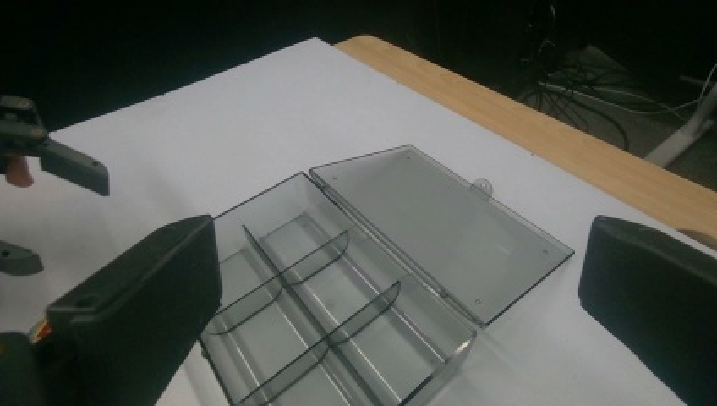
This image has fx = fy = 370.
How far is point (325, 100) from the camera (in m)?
0.460
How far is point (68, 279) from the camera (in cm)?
29.5
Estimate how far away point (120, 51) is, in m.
0.558
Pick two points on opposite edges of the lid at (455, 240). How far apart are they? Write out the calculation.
Real span ≈ 20.7 cm
Endpoints: (336, 163), (529, 289)
Span in pixels = √((529 − 336)² + (289 − 163)²) = 230 px
